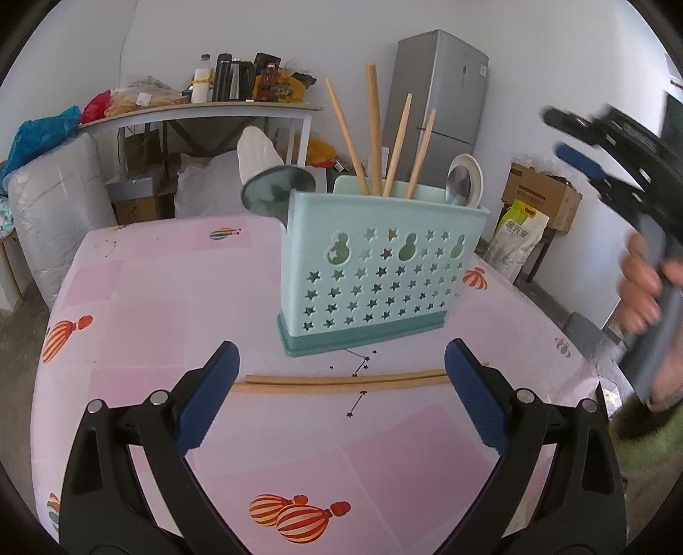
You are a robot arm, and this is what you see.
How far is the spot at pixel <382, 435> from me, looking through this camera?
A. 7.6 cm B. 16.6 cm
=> B. 16.6 cm
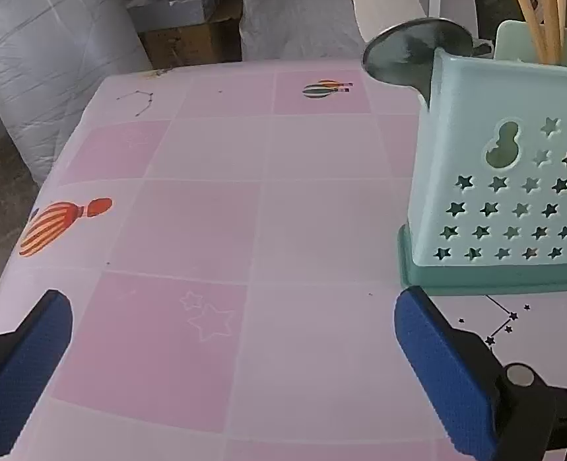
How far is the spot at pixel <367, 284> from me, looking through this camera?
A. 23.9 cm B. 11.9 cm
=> A. 23.9 cm
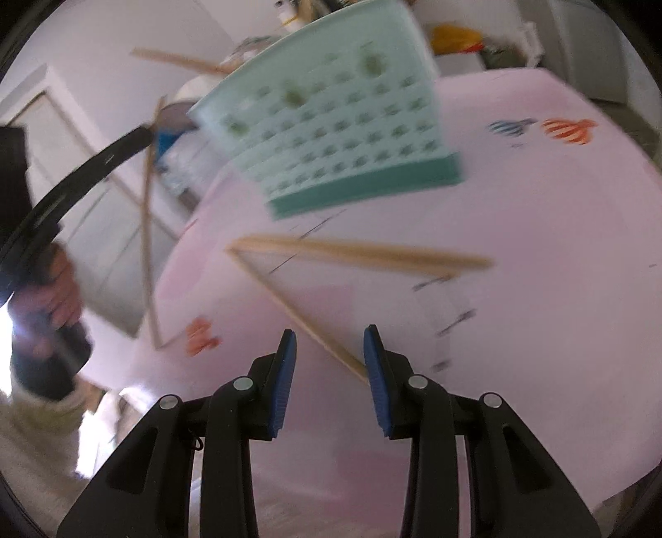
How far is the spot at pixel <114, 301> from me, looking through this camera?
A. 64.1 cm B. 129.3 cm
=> B. 129.3 cm
